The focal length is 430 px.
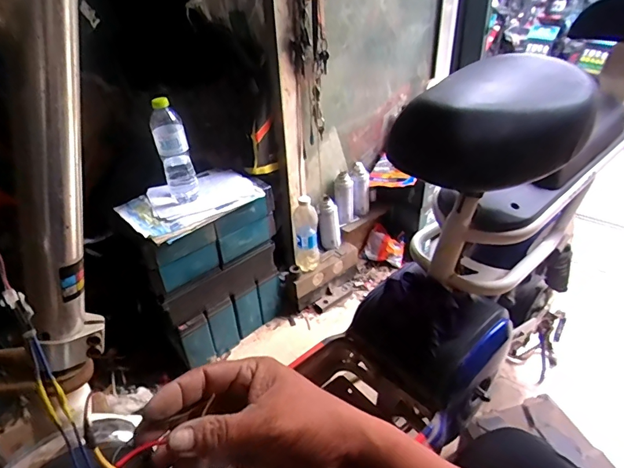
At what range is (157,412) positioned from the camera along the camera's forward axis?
0.290 m

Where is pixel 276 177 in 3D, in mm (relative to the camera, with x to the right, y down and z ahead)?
(-96, -153, 1168)

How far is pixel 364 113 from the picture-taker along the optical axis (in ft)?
4.334

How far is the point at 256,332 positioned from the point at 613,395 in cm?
132.2

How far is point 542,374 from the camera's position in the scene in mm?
1050

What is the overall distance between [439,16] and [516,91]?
0.873m

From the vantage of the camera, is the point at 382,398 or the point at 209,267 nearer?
the point at 382,398

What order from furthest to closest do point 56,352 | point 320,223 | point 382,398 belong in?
point 320,223, point 382,398, point 56,352

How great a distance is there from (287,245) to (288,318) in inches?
8.43

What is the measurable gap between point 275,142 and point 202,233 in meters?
0.305

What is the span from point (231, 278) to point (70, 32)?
0.872 meters

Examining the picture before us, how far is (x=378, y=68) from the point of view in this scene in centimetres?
128.5

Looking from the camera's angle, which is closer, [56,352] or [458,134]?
[56,352]

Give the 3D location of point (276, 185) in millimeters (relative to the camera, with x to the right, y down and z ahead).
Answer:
(-98, -133, 1192)

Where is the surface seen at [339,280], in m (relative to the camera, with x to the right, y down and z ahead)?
(0.084, 0.142, 1.319)

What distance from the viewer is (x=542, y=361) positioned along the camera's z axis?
1.088 metres

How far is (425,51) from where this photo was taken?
139.4cm

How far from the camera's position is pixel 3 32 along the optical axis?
22.1cm

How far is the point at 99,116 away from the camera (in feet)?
3.523

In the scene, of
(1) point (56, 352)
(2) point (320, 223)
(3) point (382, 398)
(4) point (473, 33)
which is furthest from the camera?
(4) point (473, 33)

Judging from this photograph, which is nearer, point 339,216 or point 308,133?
point 308,133

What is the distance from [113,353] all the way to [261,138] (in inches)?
25.51

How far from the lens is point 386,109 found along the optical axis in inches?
54.54
